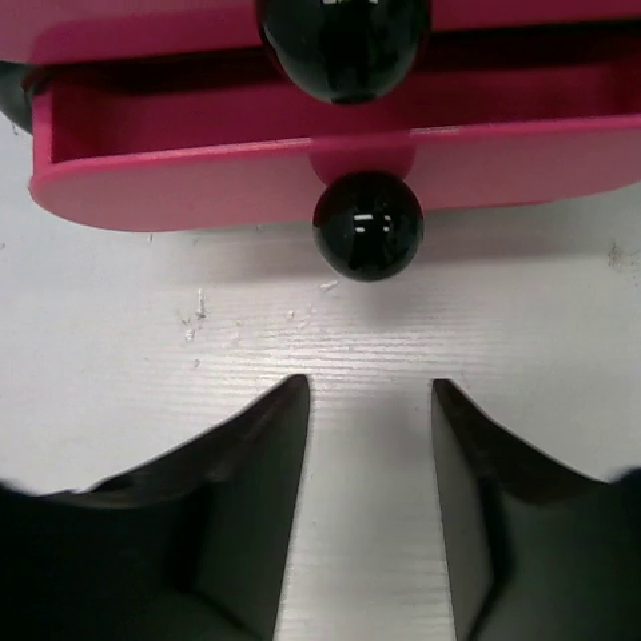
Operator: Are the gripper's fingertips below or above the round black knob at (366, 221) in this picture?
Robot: Below.
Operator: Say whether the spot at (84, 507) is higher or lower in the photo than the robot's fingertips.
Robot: Lower.
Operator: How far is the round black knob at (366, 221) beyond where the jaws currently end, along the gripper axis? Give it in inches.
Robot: About 0.8 in.
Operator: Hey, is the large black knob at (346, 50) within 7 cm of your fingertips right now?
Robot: no
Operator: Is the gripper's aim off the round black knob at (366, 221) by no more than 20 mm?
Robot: no
